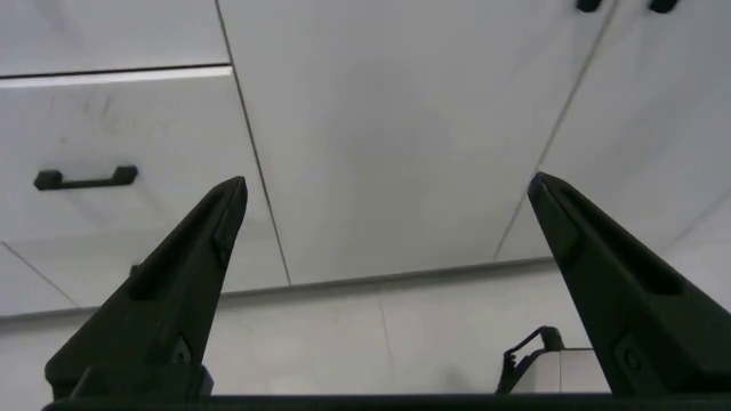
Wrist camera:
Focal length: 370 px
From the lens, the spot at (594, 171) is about 55.2 cm away.
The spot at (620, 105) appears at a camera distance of 46.4 cm.
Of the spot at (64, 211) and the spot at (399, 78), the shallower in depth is the spot at (399, 78).
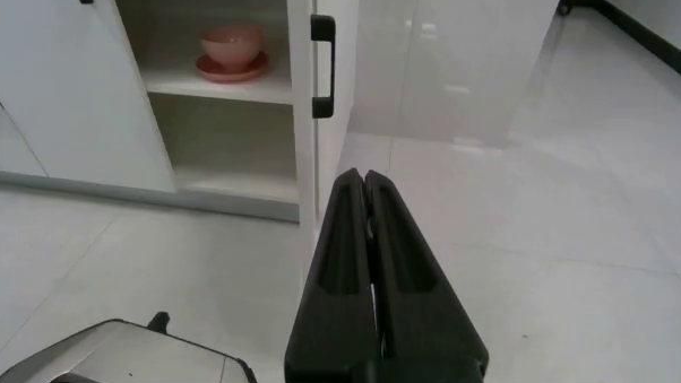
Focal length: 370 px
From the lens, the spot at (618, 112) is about 150.1 cm away.
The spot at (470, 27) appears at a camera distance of 113.8 cm.
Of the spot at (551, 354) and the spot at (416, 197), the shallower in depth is the spot at (551, 354).
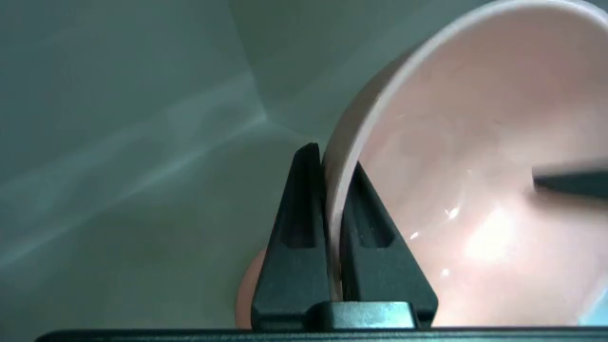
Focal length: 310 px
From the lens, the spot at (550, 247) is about 16.0 cm away.
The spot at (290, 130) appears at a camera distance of 57.4 cm.
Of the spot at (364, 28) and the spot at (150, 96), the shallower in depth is the spot at (364, 28).
